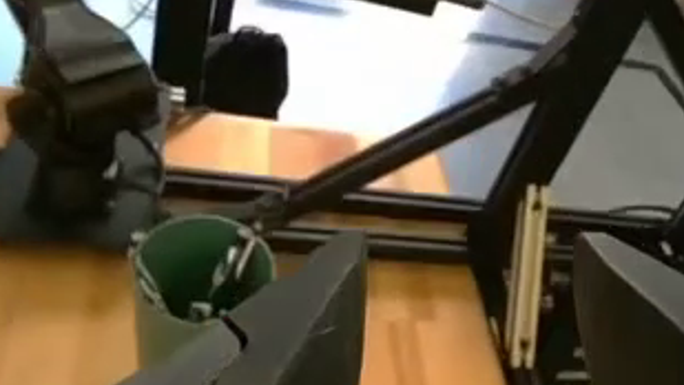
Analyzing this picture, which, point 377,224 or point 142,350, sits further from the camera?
point 377,224

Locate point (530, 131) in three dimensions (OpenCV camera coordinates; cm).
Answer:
(15.3, -5.0, 56.8)

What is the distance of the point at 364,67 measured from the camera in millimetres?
2395

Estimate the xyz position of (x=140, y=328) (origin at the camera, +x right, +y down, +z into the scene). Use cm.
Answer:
(-12.2, 8.2, 45.7)

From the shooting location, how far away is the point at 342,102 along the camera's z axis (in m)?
2.217

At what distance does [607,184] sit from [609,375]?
2.340 metres

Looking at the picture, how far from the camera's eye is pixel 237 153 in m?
0.703

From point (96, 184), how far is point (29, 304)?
97mm

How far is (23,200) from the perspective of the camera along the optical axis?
22.52 inches

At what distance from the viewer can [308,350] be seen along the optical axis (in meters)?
0.071

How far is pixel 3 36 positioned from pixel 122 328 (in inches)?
71.04

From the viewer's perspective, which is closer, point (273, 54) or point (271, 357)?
point (271, 357)

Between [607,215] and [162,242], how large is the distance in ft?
1.596

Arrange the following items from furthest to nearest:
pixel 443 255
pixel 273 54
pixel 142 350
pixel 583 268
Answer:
pixel 273 54 → pixel 443 255 → pixel 142 350 → pixel 583 268

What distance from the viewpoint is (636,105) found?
2715 mm

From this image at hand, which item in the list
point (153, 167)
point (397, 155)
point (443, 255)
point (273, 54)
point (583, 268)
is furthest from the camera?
point (273, 54)

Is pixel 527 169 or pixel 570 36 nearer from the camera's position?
pixel 570 36

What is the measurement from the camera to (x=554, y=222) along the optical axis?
720 millimetres

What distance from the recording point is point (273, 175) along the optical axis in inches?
27.29

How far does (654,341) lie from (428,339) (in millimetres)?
537

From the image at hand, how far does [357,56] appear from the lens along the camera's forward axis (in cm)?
243.4

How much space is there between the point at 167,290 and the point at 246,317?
1.357 feet

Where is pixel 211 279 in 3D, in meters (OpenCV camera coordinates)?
(-0.084, 0.056, 0.482)
